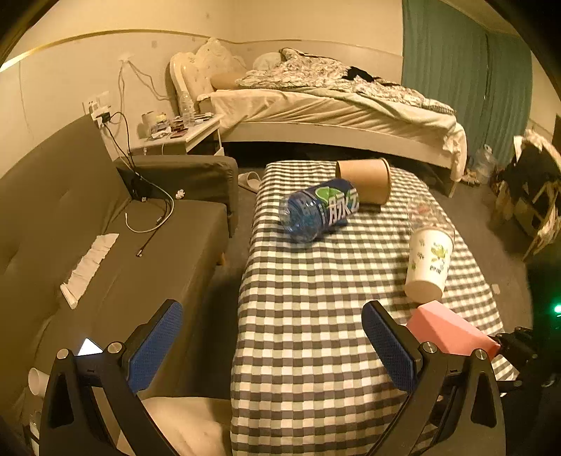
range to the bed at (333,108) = 1123 millimeters.
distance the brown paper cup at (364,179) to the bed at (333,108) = 1096 millimeters.
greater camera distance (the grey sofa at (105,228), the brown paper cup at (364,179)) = The grey sofa.
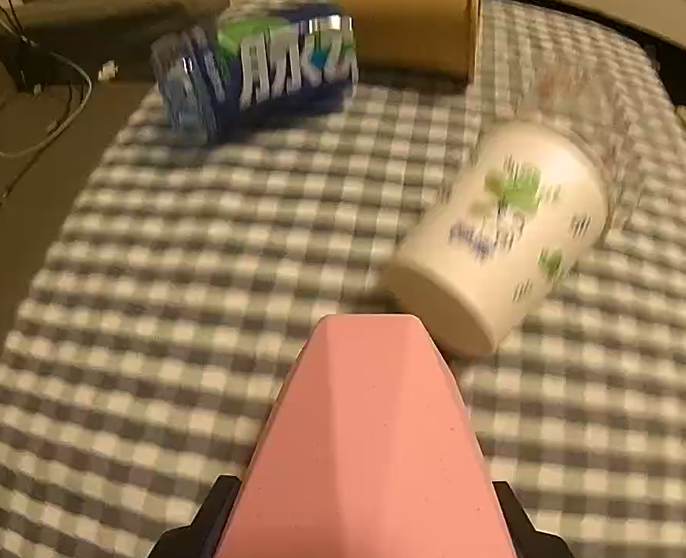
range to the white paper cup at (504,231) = 159 millimeters.
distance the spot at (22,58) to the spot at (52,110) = 197 millimeters.
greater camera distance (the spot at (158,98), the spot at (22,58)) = The spot at (22,58).
